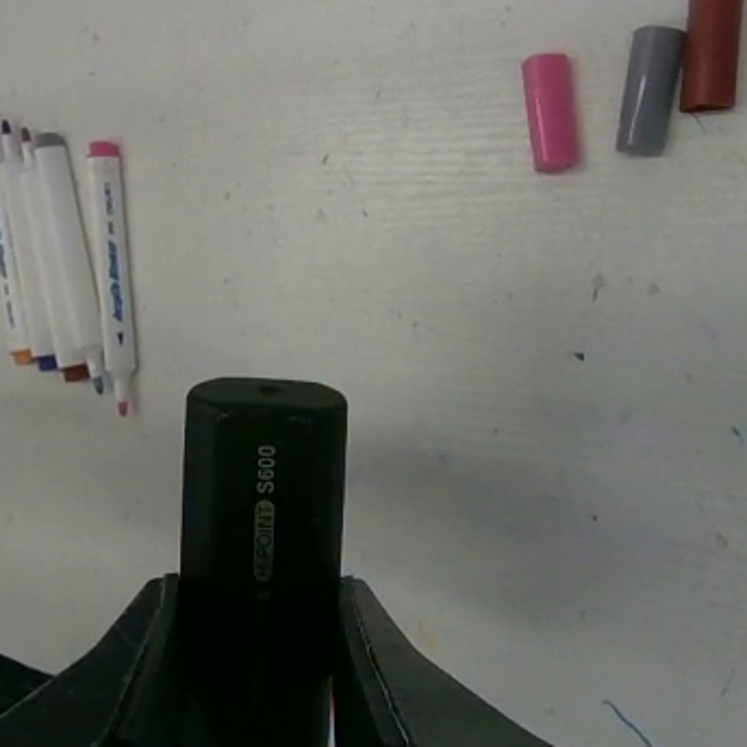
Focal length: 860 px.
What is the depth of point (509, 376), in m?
0.263
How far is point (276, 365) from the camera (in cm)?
31.5
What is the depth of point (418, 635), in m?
0.298
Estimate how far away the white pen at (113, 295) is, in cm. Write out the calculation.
True size ~ 11.2 cm
Edge pixels: (101, 141), (124, 416)
Size in the image = sqrt((124 - 101)**2 + (416 - 141)**2) = 276 px
Distance = focal length * true size / size in the image = 860 * 11.2 / 276 = 34.9 cm
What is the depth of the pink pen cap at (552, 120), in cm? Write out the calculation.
True size ~ 3.2 cm
Edge pixels: (545, 53), (558, 169)
Size in the image = sqrt((558 - 545)**2 + (169 - 53)**2) = 117 px
Distance = focal length * true size / size in the image = 860 * 3.2 / 117 = 23.5 cm
